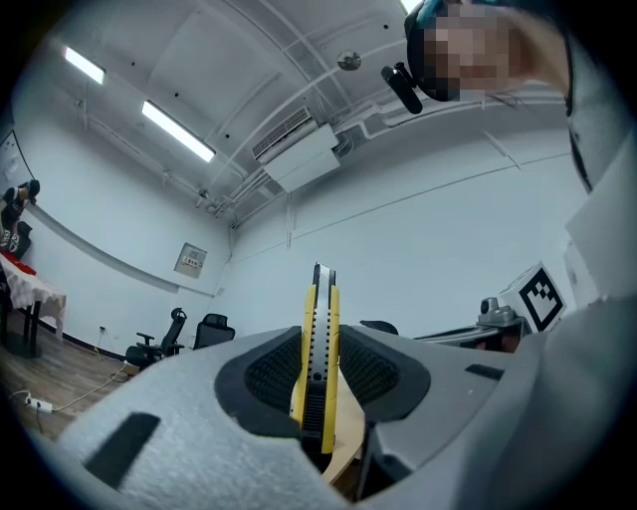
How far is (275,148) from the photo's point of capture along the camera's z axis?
1.53 m

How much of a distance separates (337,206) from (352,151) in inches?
40.33

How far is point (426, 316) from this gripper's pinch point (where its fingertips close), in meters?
1.03

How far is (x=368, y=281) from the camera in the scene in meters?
1.12

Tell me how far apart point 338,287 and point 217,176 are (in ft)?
7.64

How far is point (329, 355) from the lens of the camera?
0.10m

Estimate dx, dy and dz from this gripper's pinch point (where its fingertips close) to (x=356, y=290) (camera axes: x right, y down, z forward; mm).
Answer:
(296, 243, 1041)

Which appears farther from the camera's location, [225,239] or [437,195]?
[225,239]

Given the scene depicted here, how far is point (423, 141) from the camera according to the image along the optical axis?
129.4 cm

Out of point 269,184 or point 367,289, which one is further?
point 269,184

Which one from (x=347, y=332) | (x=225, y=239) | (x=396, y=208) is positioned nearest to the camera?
(x=347, y=332)

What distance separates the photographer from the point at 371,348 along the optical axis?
70mm

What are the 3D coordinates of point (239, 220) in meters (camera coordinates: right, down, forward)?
(-1.660, -0.682, 2.920)

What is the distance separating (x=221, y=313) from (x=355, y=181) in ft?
9.54

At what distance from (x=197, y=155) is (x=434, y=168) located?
10.563ft

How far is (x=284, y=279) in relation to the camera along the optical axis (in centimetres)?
167.3

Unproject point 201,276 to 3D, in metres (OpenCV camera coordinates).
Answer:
(-2.140, 0.430, 2.342)

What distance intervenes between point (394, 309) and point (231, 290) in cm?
243.6

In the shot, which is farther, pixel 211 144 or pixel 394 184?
pixel 211 144

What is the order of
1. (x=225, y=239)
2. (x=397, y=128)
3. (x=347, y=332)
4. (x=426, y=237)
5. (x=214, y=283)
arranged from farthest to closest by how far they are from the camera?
(x=225, y=239)
(x=214, y=283)
(x=397, y=128)
(x=426, y=237)
(x=347, y=332)

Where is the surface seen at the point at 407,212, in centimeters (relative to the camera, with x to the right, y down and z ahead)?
(75.6, -34.3, 114.6)

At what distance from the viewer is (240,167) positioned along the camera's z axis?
6.540ft

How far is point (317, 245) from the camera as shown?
1592 millimetres

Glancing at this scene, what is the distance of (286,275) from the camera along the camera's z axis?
168.4 centimetres

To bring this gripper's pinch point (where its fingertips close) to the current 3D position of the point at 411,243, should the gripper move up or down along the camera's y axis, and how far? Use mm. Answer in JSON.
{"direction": "up", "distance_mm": 125}

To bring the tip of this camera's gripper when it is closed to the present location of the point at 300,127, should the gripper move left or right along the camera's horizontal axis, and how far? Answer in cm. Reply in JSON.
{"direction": "left", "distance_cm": 20.2}

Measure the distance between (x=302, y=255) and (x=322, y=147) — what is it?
1.23 metres
